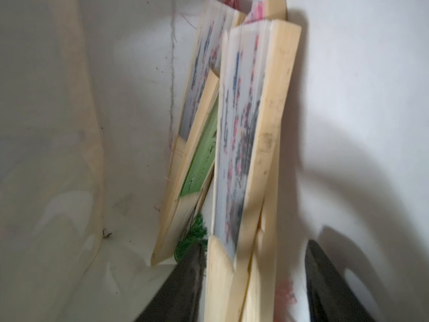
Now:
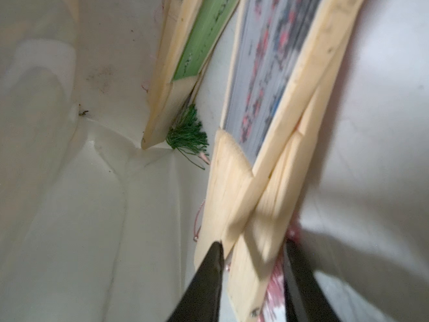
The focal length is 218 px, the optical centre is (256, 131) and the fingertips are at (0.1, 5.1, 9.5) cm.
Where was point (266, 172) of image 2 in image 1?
[245, 267]
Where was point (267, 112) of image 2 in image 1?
[237, 217]
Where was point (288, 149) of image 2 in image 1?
[257, 244]
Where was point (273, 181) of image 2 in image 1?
[253, 275]
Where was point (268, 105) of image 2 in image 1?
[237, 212]
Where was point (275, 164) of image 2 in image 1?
[251, 259]
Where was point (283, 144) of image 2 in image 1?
[252, 241]
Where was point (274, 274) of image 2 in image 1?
out of view
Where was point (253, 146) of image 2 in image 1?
[233, 246]
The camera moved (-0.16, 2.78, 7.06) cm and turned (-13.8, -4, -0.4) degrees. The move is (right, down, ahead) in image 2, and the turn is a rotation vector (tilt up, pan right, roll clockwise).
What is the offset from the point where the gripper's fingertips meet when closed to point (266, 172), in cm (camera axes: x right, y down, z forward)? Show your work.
Same point in image 1: (245, 267)
Lens distortion: small, but non-square pixels can throw off triangulation
Depth ≈ 8.4 cm
Right of the camera = (x − centre x) × depth / focal length = (266 − 256) × 8.4 / 218 = 0.4 cm
Down from the camera = (y − centre y) × depth / focal length = (172 − 131) × 8.4 / 218 = 1.6 cm
Offset = (right, down, depth) − fingertips = (0.4, 1.6, 8.4) − (0.1, 5.1, 9.5) = (0.3, -3.5, -1.1) cm
If I closed now, would that point be between the fingertips? no
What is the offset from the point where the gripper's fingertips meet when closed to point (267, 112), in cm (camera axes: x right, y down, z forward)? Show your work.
Same point in image 1: (237, 217)
Lens distortion: small, but non-square pixels can throw off triangulation
Depth ≈ 7.7 cm
Right of the camera = (x − centre x) × depth / focal length = (267 − 256) × 7.7 / 218 = 0.4 cm
Down from the camera = (y − centre y) × depth / focal length = (112 − 131) × 7.7 / 218 = -0.7 cm
Offset = (right, down, depth) − fingertips = (0.4, -0.7, 7.7) − (0.1, 5.1, 9.5) = (0.3, -5.8, -1.8) cm
If I closed now, would that point be between the fingertips? no
